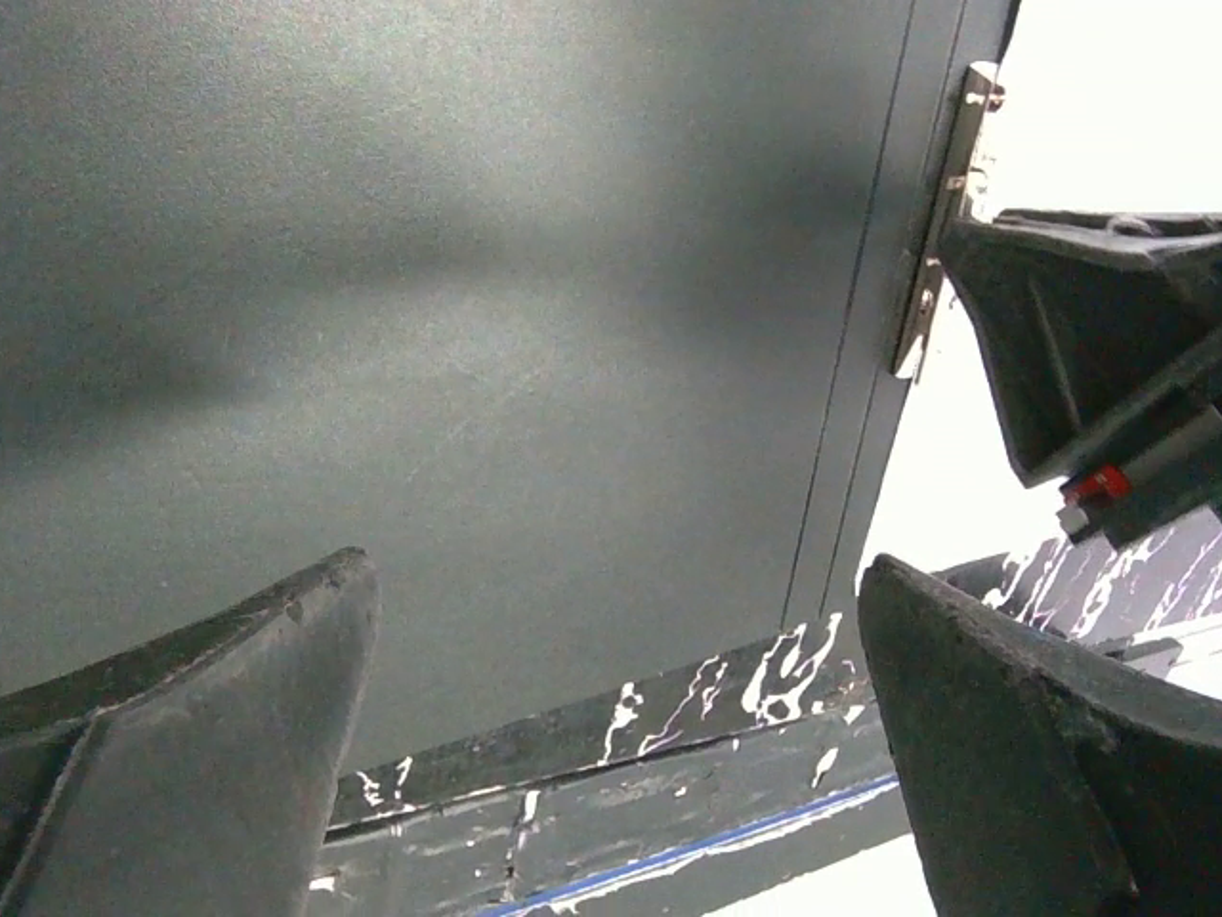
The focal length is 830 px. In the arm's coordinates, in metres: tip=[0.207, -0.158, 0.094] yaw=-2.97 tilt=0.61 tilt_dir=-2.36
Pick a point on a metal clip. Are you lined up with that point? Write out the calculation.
Metal clip: pixel (984, 94)
Going straight down, the gripper lands at: (462, 397)
Gap right in the image ≈ 0.164 m
Gap up in the image ≈ 0.063 m
Image right, in the arm's axes = (cos(yaw), sin(yaw)) = (cos(-2.97), sin(-2.97)) = (-0.985, -0.171)
Image up, in the arm's axes = (-sin(yaw), cos(yaw)) = (0.171, -0.985)
Move = gap right × image right + gap up × image up = 0.164 × (-0.985, -0.171) + 0.063 × (0.171, -0.985) = (-0.151, -0.090) m
Goal = tip + move = (0.207, -0.158) + (-0.151, -0.090) = (0.056, -0.248) m
Length of the move = √((-0.151)² + (-0.090)²) = 0.176 m
Lined up (within 0.02 m)? 0.176 ≥ 0.02, so no
